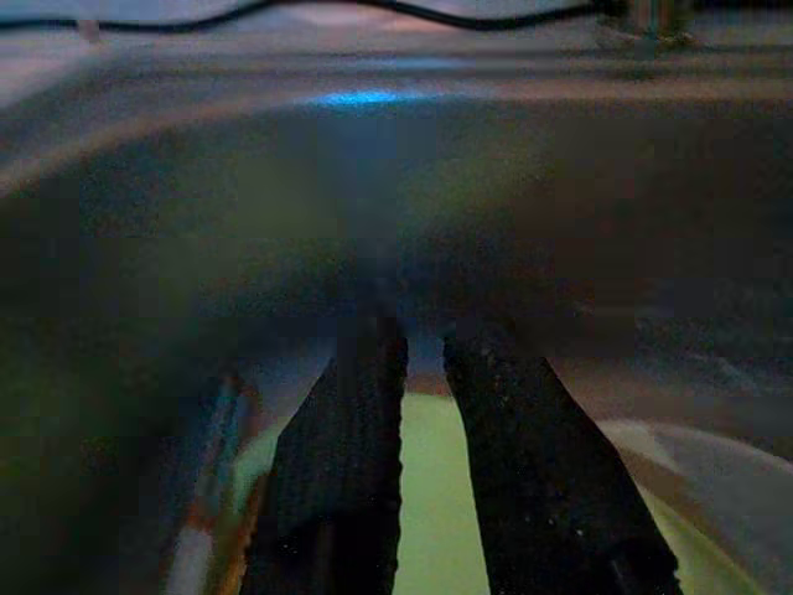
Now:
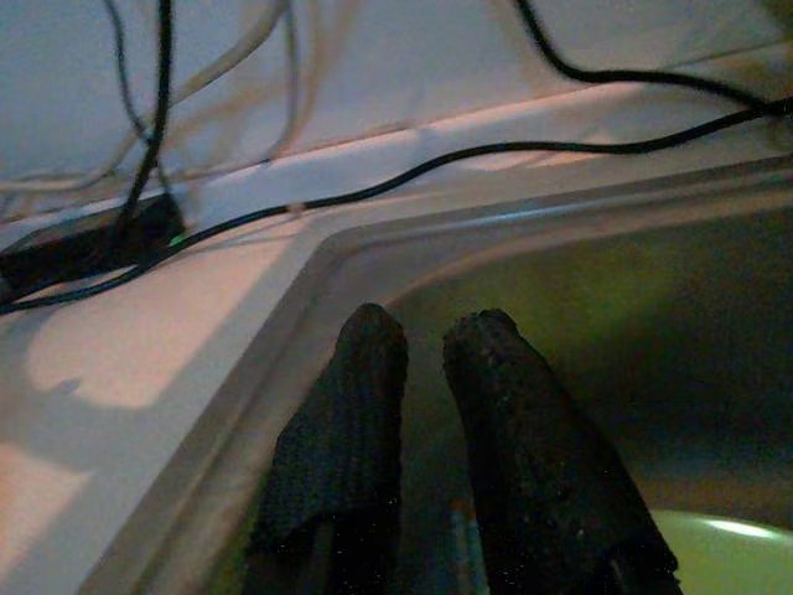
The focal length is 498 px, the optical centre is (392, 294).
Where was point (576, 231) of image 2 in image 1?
[379, 89]
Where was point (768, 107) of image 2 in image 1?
[610, 3]
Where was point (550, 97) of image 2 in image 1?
out of view
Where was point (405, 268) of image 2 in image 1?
[176, 98]
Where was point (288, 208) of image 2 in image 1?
[78, 25]
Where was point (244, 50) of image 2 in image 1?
out of view
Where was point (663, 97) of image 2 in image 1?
out of view
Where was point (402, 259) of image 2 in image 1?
[177, 89]
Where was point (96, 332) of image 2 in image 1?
out of view
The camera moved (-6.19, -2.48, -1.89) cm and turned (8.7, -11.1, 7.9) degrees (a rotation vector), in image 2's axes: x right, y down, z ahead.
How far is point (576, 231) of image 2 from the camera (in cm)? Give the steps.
In image 1: (379, 89)
Lens distortion: small
Without the rotation = (379, 89) rotated by (-8.7, 11.1, -7.9) degrees = (452, 168)
Disparity in x = 452 − 576 = -124 px
Pixels from centre = 452 − 392 = 60 px
Depth = (focal length × move right − pixels from centre × move ahead) / disparity = (498 × (-6.19) − 60 × (-1.89)) / (-124) = (-3082.62 − (-113.4)) / (-124) = -2969.22 / (-124) = 23.9 cm
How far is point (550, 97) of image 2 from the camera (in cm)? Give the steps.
In image 1: out of view, so can't triangulate
Estimated depth ≈ 29.4 cm
